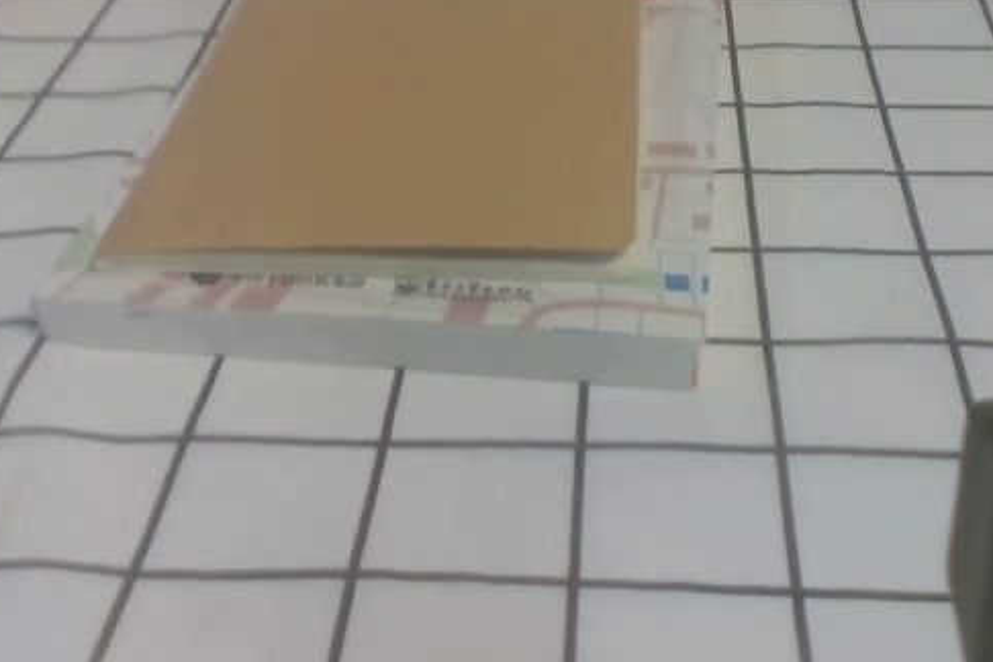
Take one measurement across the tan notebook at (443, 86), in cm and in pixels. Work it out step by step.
Actual span ≈ 13.9 cm
Opposite edges: (187, 99), (636, 78)
Apparent span = √((636 - 187)² + (99 - 78)²) = 449 px
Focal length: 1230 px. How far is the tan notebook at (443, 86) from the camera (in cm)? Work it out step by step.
Distance from the camera = focal length · actual span / apparent span = 1230 · 13.9 / 449 = 38.1 cm
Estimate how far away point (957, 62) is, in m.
0.44
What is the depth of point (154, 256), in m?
0.33
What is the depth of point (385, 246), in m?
0.32
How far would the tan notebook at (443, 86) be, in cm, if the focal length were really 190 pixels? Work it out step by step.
Distance from the camera = focal length · actual span / apparent span = 190 · 13.9 / 449 = 5.9 cm
